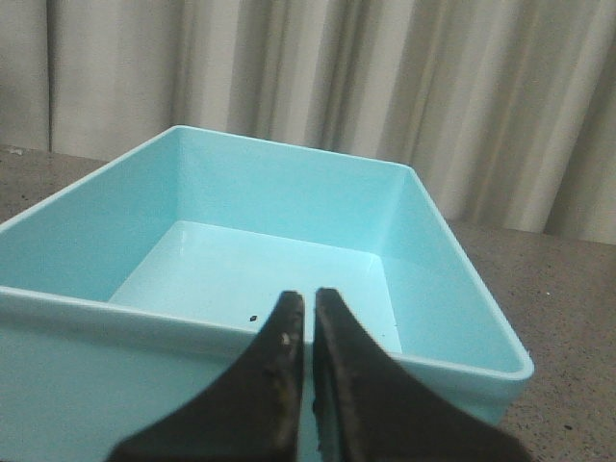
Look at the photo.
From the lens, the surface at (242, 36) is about 59.1cm away.
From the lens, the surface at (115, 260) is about 35.3cm away.
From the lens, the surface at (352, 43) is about 63.1cm away.
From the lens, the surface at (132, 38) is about 58.2cm away.
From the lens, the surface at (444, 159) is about 66.9cm away.
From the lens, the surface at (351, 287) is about 43.0cm away.
